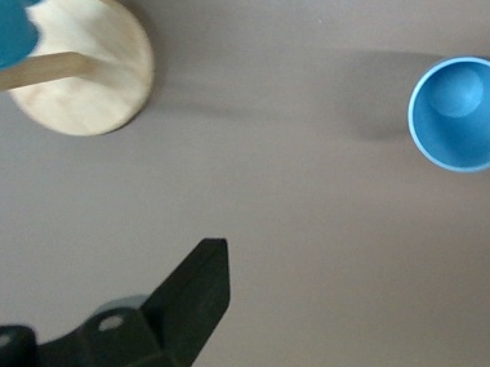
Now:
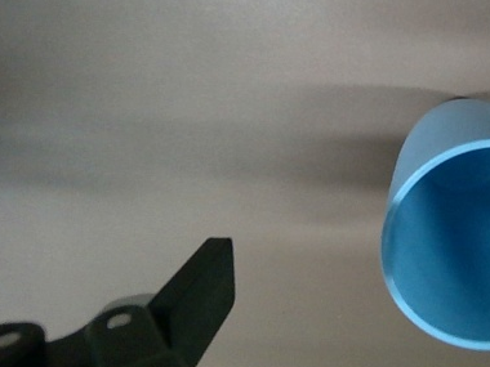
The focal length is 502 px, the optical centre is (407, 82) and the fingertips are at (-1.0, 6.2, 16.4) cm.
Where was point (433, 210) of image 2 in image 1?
[436, 135]
